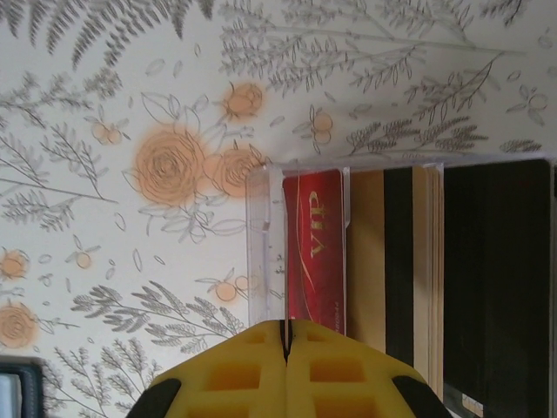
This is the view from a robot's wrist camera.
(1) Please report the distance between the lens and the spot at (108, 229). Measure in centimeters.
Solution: Roughly 20.0 cm.
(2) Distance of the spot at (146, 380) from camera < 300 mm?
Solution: Yes.
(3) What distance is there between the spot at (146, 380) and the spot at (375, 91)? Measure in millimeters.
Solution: Roughly 210 mm.
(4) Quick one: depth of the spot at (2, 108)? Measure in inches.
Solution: Roughly 8.1 in.
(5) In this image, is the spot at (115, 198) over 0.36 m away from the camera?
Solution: No.
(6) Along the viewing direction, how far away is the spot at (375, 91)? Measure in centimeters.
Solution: Roughly 17.8 cm.
